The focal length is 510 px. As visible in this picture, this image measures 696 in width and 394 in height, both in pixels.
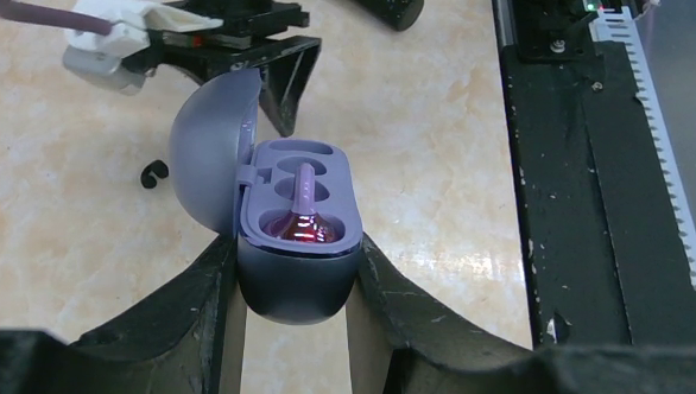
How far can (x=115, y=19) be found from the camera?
9.75 inches

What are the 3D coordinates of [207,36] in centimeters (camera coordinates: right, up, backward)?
(-8.2, 9.3, -28.8)

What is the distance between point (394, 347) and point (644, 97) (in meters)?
0.502

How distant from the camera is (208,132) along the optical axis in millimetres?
116

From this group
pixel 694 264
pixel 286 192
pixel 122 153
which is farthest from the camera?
pixel 122 153

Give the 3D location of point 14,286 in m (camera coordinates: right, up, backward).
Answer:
(-0.271, -0.073, -0.392)

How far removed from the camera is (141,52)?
0.257 m

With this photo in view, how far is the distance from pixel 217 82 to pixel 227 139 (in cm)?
2.3

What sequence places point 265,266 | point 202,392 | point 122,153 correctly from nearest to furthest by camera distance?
point 202,392 < point 265,266 < point 122,153

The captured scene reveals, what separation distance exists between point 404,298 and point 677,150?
1.509ft

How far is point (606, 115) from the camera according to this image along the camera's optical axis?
1.567 feet

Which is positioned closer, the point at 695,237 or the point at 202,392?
the point at 202,392

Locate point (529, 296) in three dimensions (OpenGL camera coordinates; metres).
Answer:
(0.137, -0.076, -0.413)

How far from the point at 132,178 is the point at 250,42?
0.208 meters

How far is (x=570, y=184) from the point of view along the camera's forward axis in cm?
45.0

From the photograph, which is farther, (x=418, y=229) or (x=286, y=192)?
(x=418, y=229)

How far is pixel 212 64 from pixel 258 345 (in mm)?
210

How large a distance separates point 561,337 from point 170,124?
37.1 cm

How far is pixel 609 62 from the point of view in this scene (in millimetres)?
504

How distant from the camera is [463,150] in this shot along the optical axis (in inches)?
18.28

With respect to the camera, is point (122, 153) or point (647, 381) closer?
point (647, 381)

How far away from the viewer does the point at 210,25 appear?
0.284 m

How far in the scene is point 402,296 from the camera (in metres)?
0.097
